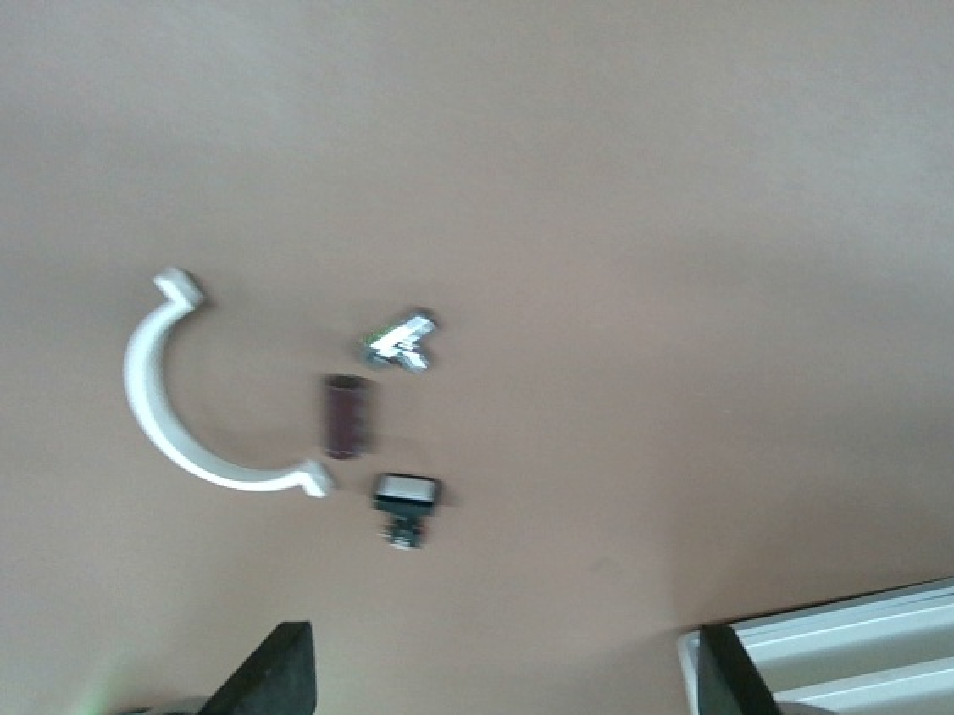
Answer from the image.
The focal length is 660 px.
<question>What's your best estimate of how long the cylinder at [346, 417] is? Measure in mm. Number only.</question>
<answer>65</answer>
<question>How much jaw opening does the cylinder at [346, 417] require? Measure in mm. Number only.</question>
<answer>35</answer>
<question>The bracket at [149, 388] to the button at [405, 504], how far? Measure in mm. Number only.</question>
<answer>214</answer>
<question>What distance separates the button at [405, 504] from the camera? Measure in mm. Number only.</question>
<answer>522</answer>
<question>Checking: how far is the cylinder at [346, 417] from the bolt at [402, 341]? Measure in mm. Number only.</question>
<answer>75</answer>
